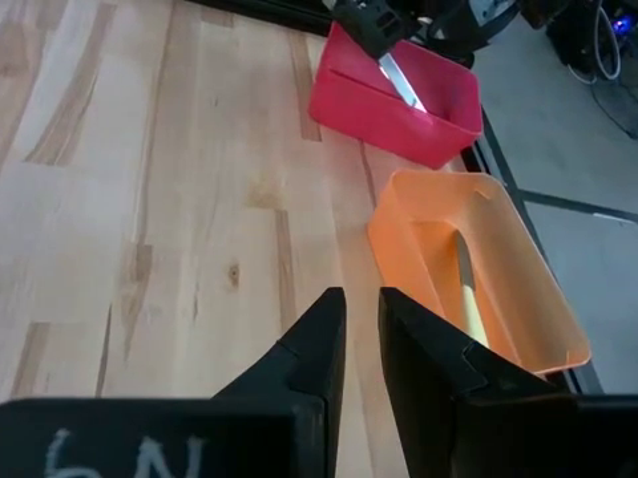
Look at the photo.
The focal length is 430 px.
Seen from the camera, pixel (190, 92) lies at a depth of 0.436 m.
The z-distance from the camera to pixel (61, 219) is 0.319 m.
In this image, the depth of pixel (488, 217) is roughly 0.423 m.
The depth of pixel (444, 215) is 0.445 m.
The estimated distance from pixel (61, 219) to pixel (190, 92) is 0.186 m.
